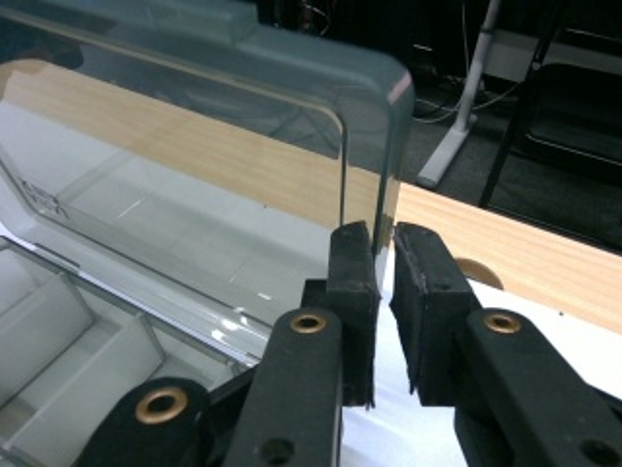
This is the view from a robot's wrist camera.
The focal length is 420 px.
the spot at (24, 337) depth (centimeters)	20.0
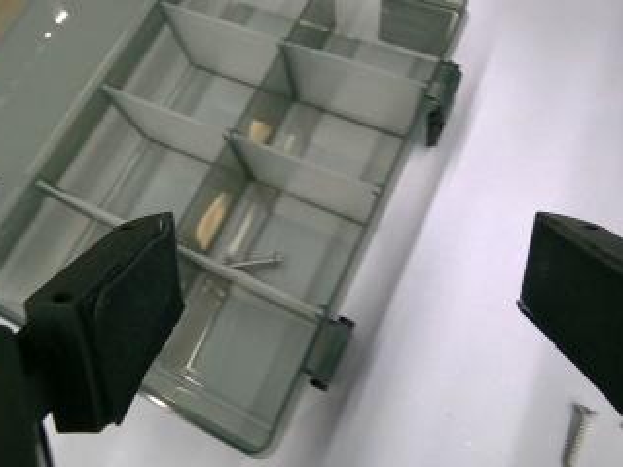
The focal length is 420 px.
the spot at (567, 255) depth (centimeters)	8.5
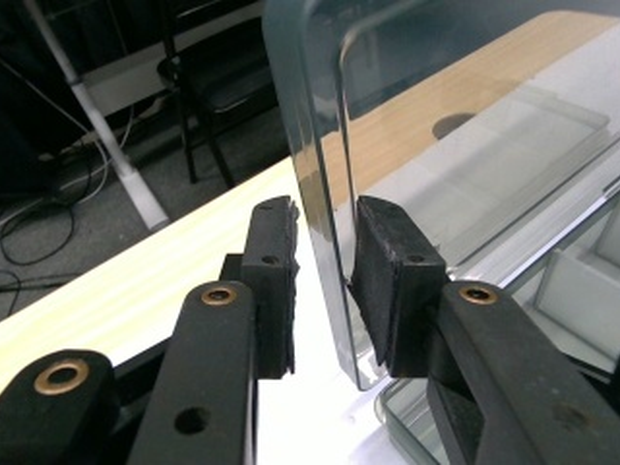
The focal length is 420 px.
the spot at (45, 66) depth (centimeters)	129.2
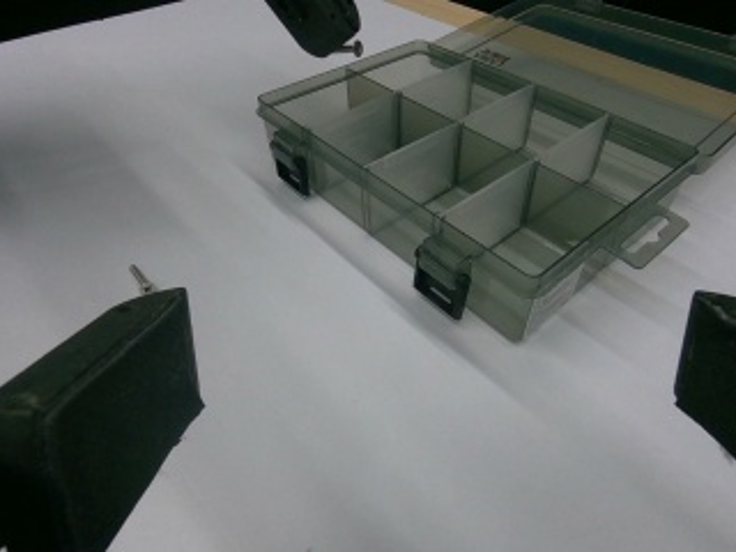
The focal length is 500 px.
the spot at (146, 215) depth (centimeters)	28.1
